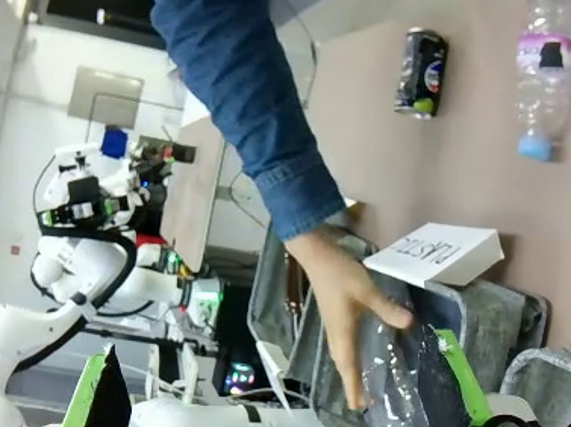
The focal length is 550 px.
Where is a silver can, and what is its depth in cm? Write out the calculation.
Location: (421, 70)
Endpoints: (403, 69), (444, 77)
Span in pixels = sqrt((444 - 403)**2 + (77 - 69)**2) = 42 px
Actual span ~ 5.3 cm
Distance = focal length * actual span / span in pixels = 550 * 5.3 / 42 = 69.4 cm
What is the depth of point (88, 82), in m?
4.624
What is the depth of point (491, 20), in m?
0.571
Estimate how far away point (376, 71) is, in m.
0.856
